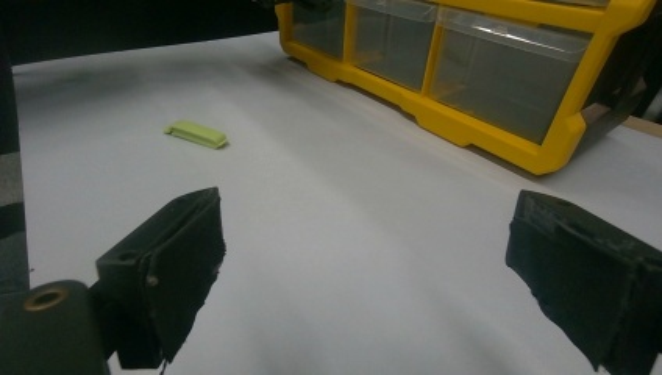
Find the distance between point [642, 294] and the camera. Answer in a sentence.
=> Point [642, 294] sits about 6.0 centimetres away.
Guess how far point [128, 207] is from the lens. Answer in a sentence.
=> I'd say 23.3 centimetres.
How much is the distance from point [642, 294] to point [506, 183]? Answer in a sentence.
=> My estimate is 22.0 centimetres.
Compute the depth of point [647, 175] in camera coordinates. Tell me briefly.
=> Looks like 27.7 centimetres.
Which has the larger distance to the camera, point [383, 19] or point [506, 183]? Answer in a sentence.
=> I think point [383, 19].
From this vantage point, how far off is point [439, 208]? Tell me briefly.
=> Somewhere near 23.8 centimetres.
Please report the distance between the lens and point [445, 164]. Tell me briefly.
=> Estimated at 28.2 centimetres.
